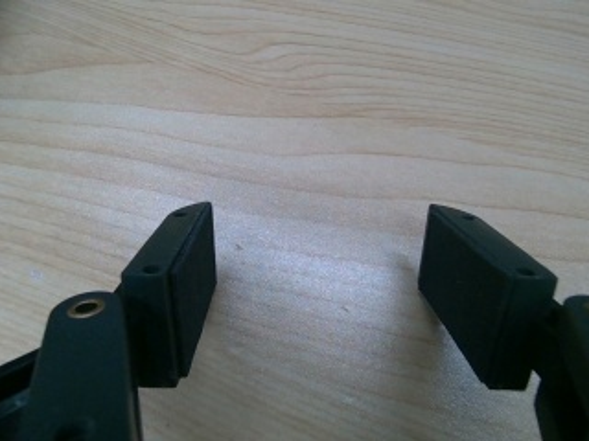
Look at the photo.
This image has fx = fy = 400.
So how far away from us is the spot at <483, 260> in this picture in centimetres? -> 7.1
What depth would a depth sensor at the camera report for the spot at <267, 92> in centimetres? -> 14.1
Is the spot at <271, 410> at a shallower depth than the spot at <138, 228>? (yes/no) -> Yes
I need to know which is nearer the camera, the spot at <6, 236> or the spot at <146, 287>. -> spot at <146, 287>
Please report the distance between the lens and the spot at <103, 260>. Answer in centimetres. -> 10.9
